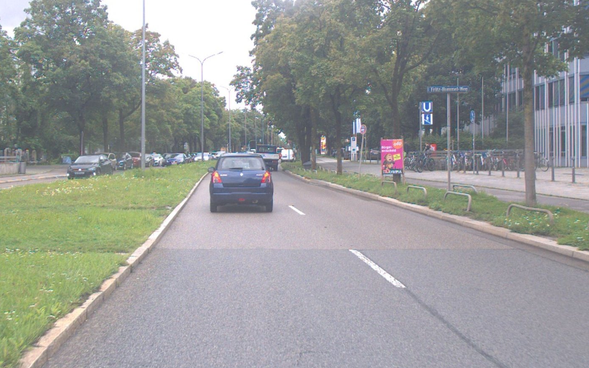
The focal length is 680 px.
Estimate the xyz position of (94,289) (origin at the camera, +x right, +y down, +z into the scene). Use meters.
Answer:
(-2.00, 1.00, 6.77)

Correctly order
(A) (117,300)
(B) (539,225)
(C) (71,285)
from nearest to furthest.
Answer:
(C) (71,285)
(A) (117,300)
(B) (539,225)

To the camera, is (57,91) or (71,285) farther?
(57,91)

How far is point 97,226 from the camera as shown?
12.3 metres

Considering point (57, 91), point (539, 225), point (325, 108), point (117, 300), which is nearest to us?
point (117, 300)

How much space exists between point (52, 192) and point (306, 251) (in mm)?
13837

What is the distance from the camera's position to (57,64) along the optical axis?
58.4 metres

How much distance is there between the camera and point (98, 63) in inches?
2272

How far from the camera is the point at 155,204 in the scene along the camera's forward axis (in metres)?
19.3

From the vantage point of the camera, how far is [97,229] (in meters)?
12.1

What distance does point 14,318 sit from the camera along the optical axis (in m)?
5.12

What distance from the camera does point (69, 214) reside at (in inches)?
608

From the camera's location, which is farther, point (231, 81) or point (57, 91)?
point (231, 81)

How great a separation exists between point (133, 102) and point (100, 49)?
714 inches

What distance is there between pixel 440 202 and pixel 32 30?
51288 millimetres

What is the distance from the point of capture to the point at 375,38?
77.7 ft

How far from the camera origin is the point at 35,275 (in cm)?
677

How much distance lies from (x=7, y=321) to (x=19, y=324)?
99 millimetres

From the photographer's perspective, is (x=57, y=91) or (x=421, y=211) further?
(x=57, y=91)

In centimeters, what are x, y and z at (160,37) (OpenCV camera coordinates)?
(-1499, -1556, 7491)

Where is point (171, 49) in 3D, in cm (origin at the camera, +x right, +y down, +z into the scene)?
(-1420, -1478, 7775)

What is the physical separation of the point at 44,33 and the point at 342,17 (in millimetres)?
38896

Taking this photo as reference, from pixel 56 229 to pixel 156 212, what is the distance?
12.9ft
